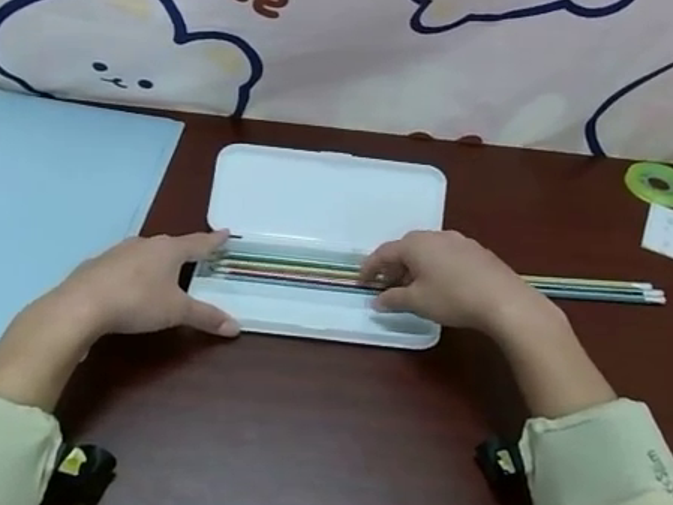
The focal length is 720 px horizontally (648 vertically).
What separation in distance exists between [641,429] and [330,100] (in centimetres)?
43.7

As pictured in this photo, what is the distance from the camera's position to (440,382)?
1.813 feet

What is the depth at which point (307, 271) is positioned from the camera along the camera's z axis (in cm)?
61.1

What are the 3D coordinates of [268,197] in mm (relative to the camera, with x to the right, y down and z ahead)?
(-59, -53, 619)

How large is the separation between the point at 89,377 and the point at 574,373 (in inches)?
13.06

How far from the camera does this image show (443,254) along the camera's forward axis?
52.5cm

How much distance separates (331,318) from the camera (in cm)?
56.8

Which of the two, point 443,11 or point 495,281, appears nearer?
point 495,281

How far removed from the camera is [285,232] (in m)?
0.618

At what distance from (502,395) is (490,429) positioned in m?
0.033

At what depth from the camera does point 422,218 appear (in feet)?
2.039

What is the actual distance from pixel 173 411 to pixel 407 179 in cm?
27.9

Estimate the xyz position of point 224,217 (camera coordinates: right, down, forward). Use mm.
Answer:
(-96, -34, 619)

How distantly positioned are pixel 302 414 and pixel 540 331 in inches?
6.81

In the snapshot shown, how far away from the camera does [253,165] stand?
618mm

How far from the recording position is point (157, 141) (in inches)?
27.50

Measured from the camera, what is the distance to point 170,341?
1.831 feet

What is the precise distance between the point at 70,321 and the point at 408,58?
41.8 centimetres

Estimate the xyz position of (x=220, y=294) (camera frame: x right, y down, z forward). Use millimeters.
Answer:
(-90, 35, 575)
